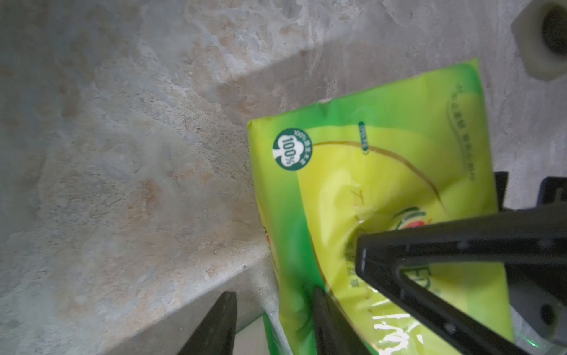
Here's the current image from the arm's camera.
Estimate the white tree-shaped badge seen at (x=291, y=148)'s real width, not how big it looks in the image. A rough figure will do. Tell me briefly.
Maybe 2 centimetres.
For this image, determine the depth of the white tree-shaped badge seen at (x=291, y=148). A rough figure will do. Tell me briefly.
About 9 centimetres.
